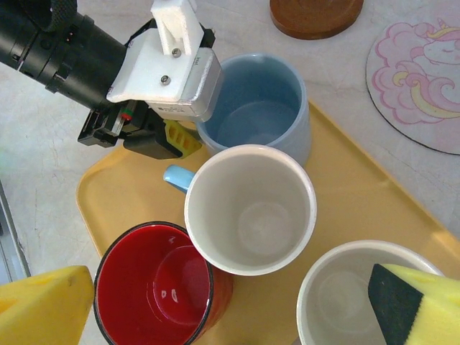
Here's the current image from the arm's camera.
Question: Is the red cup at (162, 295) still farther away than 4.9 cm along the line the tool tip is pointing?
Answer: yes

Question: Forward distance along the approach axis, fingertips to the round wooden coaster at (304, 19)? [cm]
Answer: roughly 31.0 cm

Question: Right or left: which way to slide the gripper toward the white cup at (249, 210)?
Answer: right

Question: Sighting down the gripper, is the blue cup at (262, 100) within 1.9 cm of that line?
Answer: no

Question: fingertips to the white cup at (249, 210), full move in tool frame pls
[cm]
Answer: right: 2.0 cm, down: 7.9 cm, forward: 16.0 cm

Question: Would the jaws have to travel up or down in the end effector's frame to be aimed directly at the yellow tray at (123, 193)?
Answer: down

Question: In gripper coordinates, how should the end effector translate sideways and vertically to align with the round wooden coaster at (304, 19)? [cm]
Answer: right: 8.9 cm, up: 8.9 cm

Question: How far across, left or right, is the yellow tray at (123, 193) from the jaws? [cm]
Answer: left: 11.8 cm

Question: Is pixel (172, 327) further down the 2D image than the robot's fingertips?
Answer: yes

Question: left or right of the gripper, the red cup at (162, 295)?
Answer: left

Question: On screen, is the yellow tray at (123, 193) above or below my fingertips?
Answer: above

